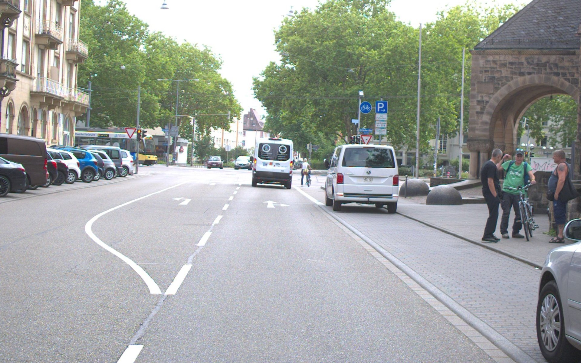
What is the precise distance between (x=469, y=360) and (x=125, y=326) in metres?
3.01

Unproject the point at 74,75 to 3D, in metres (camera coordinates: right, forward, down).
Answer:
(-15.30, 74.06, -7.28)

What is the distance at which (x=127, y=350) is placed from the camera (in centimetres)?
789

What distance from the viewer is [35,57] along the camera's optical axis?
62171 mm

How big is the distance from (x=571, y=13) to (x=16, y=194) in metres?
28.7

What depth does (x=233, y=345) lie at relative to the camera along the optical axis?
8183 millimetres

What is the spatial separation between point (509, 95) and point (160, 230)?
3143cm

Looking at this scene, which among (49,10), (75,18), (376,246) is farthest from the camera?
(75,18)

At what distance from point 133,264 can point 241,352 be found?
6023 mm

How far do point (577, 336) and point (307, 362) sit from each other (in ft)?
6.29

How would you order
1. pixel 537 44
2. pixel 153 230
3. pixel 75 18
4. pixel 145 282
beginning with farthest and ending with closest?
pixel 75 18 > pixel 537 44 > pixel 153 230 > pixel 145 282

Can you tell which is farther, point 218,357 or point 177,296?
point 177,296

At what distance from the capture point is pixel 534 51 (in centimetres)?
4773

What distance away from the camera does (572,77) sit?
4706cm

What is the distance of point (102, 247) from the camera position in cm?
1618

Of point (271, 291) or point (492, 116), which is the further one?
point (492, 116)

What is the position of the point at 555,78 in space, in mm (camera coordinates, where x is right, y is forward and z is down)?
(12207, 47389, -4529)

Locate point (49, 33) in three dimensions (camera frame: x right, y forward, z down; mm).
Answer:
(-14688, 63756, -8824)

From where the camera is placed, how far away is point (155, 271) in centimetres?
1307

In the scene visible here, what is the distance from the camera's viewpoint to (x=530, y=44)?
157 feet

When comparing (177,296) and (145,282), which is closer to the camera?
(177,296)

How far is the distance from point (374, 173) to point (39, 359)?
22.5 metres

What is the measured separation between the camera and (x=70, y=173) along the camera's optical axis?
141 feet
